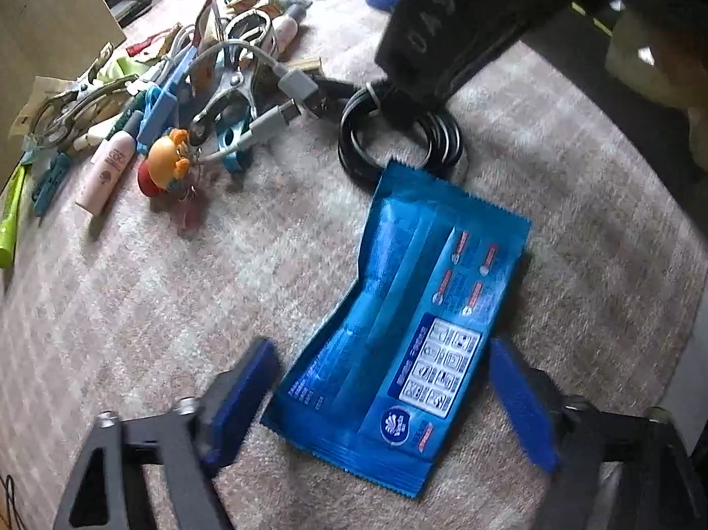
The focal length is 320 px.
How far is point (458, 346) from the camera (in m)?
0.105
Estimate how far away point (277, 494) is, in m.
0.094
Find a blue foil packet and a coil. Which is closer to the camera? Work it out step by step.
Blue foil packet: pixel (413, 321), depth ≈ 10.8 cm
Coil: pixel (405, 126), depth ≈ 14.3 cm
Compare the depths: 10.8 < 14.3
Answer: blue foil packet
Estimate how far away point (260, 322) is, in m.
0.116
